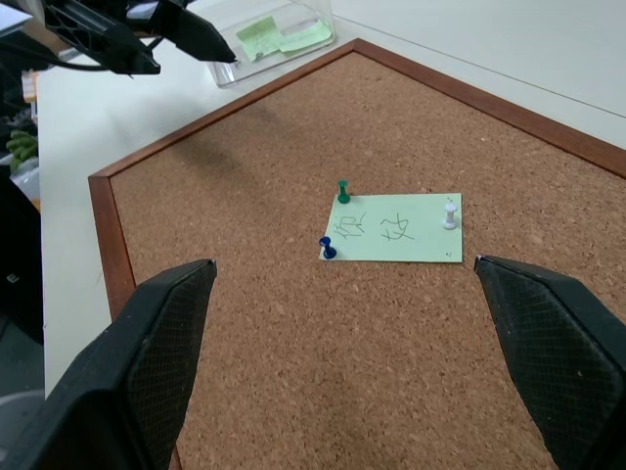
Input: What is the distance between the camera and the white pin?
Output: around 20 cm
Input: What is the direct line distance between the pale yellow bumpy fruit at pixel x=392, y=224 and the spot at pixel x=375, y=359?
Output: There isn't a pale yellow bumpy fruit in this view.
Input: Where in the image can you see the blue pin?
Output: x=328, y=250
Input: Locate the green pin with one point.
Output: x=341, y=189
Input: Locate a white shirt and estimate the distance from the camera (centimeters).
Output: There isn't a white shirt in this view.
